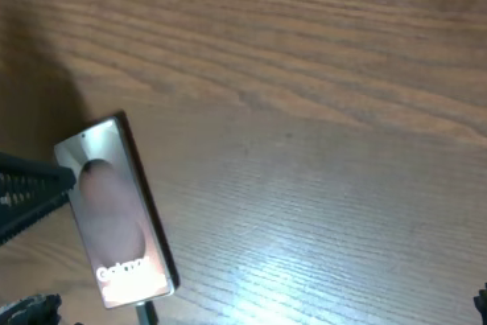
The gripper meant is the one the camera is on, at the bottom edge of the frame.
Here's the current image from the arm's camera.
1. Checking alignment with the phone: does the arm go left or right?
Left, I think.
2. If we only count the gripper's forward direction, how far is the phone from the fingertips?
Roughly 248 millimeters.
